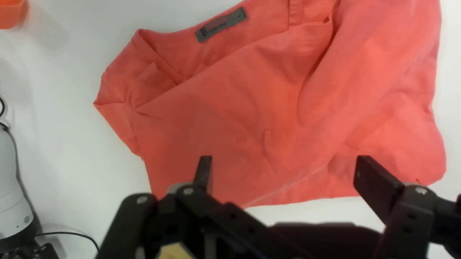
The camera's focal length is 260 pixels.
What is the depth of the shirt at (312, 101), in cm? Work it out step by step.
Physical size ≈ 41.1 cm
Edge pixels: (96, 108), (433, 98)
Size in pixels = √((433 − 96)² + (108 − 98)²) = 337 px
Depth = focal length × physical size / size in pixels = 260 × 41.1 / 337 = 31.7 cm
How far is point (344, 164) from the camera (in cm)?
29.8
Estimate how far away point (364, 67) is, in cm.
26.7
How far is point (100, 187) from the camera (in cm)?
45.6
